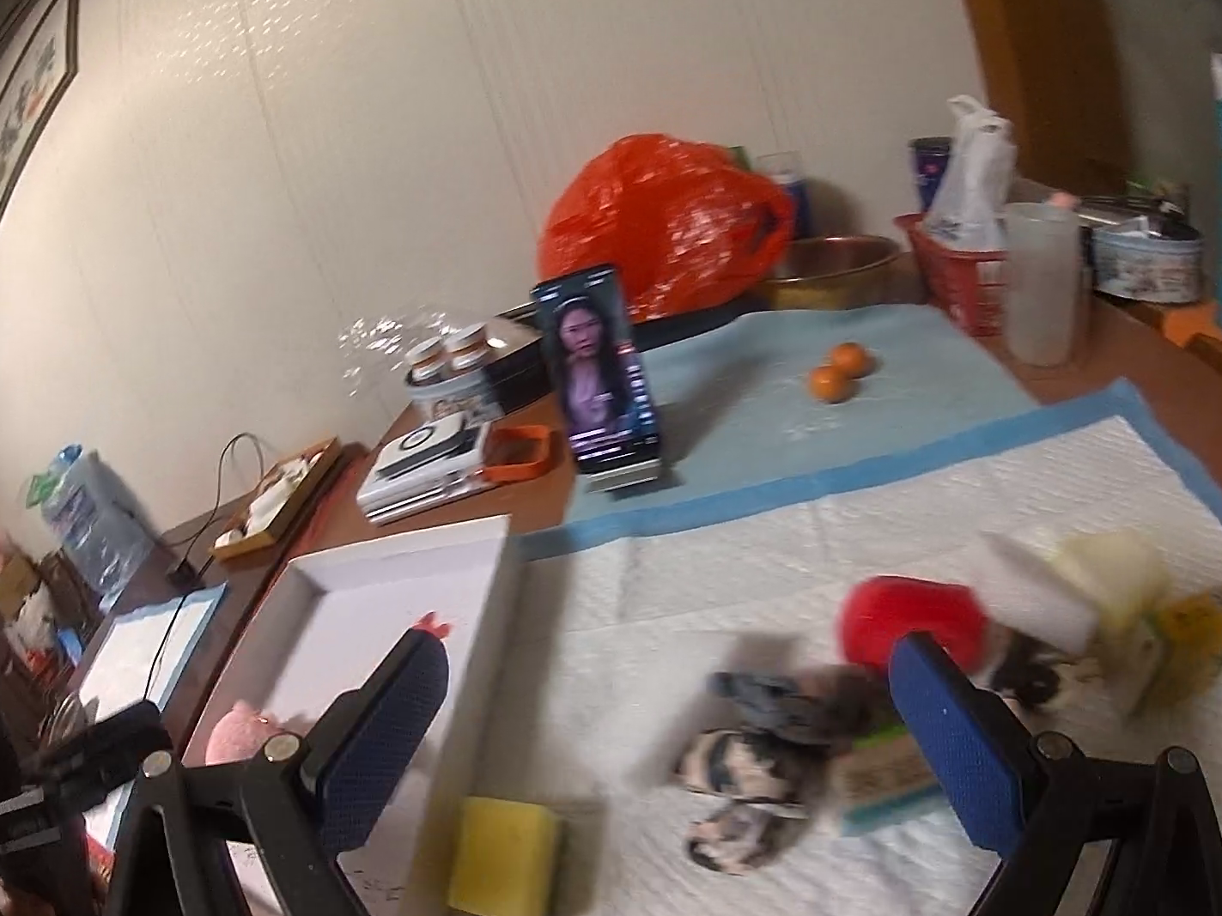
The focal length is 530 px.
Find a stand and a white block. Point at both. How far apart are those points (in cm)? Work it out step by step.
Stand: pixel (625, 476), depth ≈ 41.2 cm
White block: pixel (1039, 591), depth ≈ 16.3 cm
Offset in the image plane ≈ 18.1 cm
Depth offset = 41.2 − 16.3 = 24.9 cm
Total distance = √(offset in the image plane² + depth offset²) = √(18.1² + 24.9²) = 30.8 cm
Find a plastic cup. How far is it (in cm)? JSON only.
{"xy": [1043, 286], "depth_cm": 34.7}
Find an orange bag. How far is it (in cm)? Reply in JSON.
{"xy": [665, 217], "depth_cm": 53.1}
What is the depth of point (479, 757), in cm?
24.9
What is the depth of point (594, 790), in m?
0.221
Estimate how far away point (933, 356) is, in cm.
46.1
